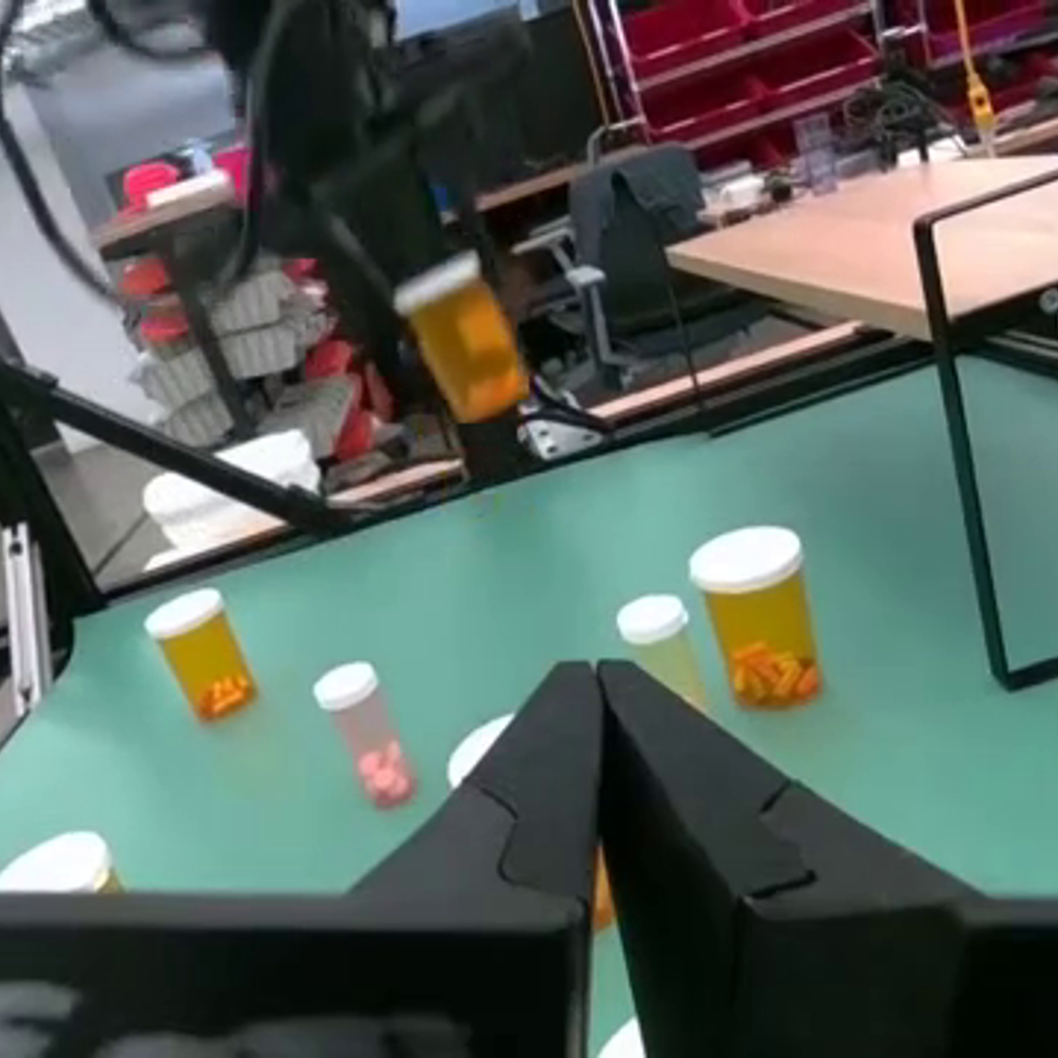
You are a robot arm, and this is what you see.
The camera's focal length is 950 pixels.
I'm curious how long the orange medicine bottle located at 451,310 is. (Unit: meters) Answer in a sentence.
The estimate for the length of the orange medicine bottle located at 451,310 is 0.076 meters.
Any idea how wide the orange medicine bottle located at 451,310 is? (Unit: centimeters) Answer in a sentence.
The orange medicine bottle located at 451,310 has a width of 4.2 centimeters.
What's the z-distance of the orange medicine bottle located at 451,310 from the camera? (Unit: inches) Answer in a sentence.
The orange medicine bottle located at 451,310 is at a depth of 17.4 inches.
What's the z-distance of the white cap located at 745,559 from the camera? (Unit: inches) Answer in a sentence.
The camera sees the white cap located at 745,559 at a depth of 15.0 inches.
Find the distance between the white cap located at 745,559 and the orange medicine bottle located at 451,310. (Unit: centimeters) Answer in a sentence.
The distance separating the white cap located at 745,559 and the orange medicine bottle located at 451,310 is roughly 17.7 centimeters.
